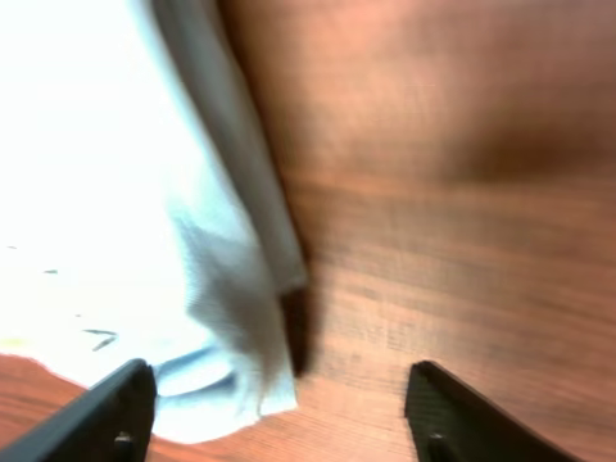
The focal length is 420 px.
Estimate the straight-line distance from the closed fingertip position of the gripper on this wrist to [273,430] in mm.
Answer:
126

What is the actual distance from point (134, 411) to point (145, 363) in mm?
10

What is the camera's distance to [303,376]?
183 mm

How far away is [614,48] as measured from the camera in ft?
0.355

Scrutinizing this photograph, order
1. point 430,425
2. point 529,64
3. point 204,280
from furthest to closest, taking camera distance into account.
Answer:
point 204,280, point 529,64, point 430,425

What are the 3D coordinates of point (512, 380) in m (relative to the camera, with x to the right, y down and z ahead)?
(0.072, 0.053, 0.152)

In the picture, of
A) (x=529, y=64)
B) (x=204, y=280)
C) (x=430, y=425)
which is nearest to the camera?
(x=430, y=425)

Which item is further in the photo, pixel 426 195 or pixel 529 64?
pixel 426 195

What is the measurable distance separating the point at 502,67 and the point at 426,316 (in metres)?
0.084

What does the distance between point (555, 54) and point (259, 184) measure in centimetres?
9.2

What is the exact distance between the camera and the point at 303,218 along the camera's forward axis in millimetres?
153

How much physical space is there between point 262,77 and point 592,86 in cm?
9.4

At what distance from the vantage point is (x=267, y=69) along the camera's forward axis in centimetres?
13.7

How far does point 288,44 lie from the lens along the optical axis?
0.432 feet

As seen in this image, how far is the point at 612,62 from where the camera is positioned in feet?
0.359

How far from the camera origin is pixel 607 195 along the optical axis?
0.398 feet

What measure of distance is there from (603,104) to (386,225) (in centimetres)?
6.7

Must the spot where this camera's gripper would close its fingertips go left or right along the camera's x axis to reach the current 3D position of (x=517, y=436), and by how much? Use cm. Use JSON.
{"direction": "right", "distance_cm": 3.7}

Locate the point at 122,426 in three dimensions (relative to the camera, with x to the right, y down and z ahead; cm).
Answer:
(-3.5, 3.7, 7.5)

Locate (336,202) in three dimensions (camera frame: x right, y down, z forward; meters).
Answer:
(0.010, -0.010, 0.147)

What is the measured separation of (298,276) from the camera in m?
0.161

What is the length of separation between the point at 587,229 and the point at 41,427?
0.464 ft

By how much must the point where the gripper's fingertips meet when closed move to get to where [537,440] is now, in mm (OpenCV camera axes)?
(39, -5, -34)

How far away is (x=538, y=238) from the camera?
0.131 meters

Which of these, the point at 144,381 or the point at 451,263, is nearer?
the point at 144,381

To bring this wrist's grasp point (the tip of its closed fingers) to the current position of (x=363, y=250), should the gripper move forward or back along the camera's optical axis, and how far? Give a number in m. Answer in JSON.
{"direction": "forward", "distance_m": 0.056}

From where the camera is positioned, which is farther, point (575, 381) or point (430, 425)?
point (575, 381)
